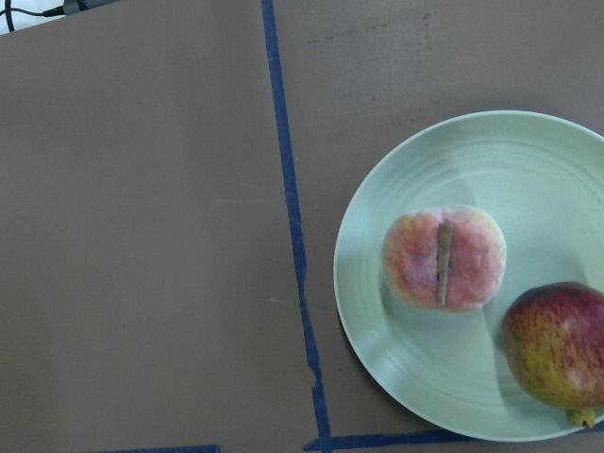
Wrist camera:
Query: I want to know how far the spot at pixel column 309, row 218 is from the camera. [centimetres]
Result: 35.8cm
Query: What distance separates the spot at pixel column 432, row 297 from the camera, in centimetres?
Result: 27.1cm
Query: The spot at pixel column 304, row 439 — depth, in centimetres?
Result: 35.2cm
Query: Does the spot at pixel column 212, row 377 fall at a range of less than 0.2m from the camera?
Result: no
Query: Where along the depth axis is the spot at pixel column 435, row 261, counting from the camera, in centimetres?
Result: 26.9cm
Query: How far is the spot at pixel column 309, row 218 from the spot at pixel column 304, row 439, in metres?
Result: 0.179m
